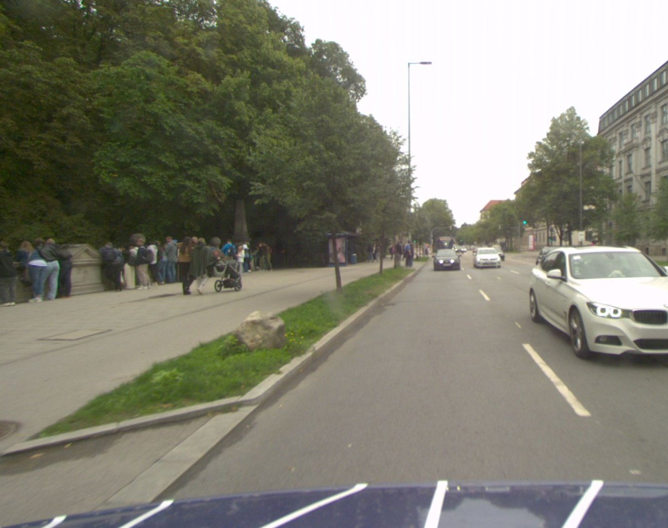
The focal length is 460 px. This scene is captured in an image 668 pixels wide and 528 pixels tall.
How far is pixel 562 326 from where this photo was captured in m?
6.18

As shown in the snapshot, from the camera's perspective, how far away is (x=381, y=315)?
11.5 meters

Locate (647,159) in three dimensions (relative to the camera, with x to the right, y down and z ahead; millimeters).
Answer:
(39229, -13058, 49791)

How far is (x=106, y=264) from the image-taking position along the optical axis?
16673mm

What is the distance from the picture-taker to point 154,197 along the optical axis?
23803 mm

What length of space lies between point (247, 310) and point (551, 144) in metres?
52.1

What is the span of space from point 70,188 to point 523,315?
931 inches

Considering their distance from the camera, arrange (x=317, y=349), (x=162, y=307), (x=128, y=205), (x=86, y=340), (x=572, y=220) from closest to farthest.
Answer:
1. (x=317, y=349)
2. (x=86, y=340)
3. (x=162, y=307)
4. (x=128, y=205)
5. (x=572, y=220)

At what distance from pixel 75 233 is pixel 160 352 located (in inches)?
731

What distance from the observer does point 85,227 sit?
2482 cm

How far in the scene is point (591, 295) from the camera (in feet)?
19.8

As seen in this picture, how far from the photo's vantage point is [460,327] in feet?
29.7

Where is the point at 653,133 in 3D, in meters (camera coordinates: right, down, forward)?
(38.41, -15.82, 47.59)

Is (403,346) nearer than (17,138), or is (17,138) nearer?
(403,346)

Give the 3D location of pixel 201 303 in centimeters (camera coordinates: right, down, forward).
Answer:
(-332, 106, 1366)

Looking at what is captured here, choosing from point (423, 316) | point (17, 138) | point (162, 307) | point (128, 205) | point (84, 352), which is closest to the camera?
point (84, 352)

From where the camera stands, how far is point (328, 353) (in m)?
7.42

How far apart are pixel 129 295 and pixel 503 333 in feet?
42.7

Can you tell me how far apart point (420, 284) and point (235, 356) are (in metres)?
14.2

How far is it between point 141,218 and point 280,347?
74.3ft

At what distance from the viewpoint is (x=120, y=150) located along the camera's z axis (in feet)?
76.6

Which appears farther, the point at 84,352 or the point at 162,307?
the point at 162,307

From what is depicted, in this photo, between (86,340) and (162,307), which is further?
(162,307)
